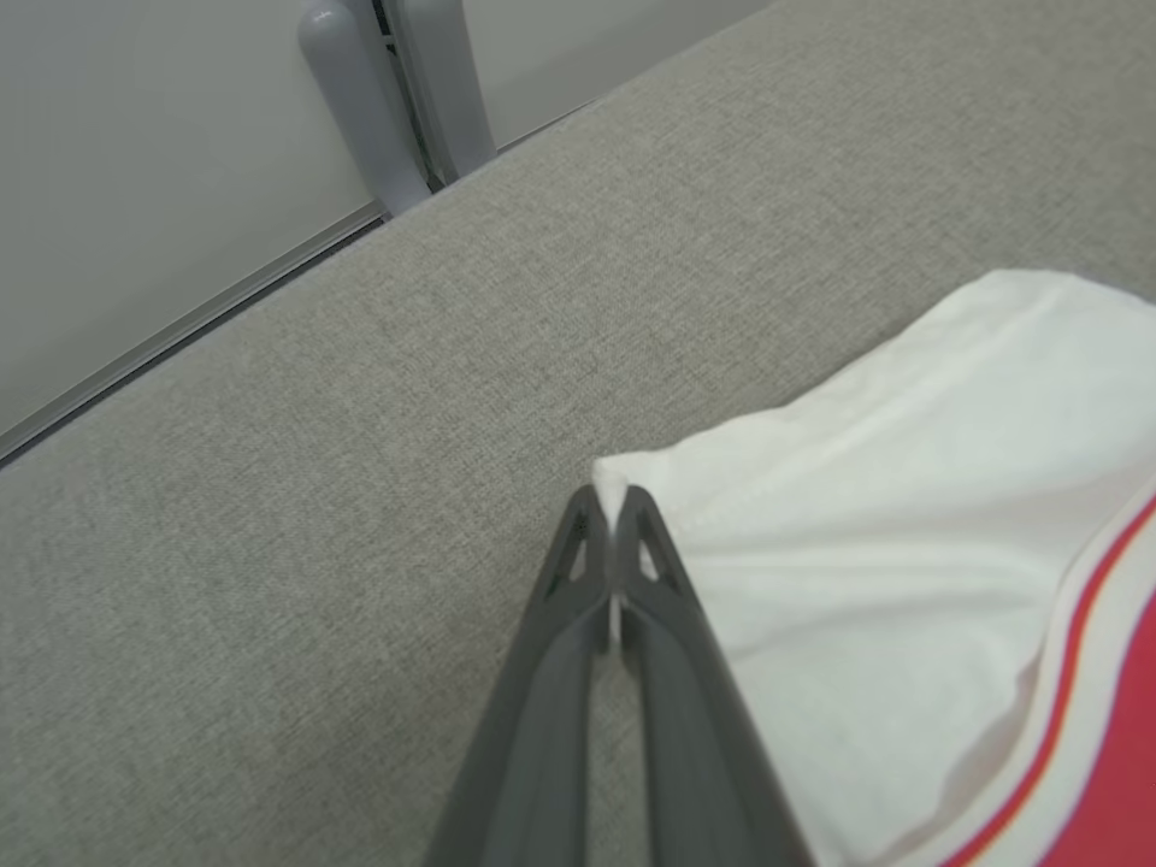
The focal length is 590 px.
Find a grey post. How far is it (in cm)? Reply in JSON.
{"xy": [363, 108], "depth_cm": 42.0}
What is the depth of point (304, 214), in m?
0.47
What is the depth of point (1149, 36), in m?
0.23
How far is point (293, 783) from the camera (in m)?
0.12
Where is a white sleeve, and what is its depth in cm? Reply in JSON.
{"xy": [916, 483], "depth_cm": 14.1}
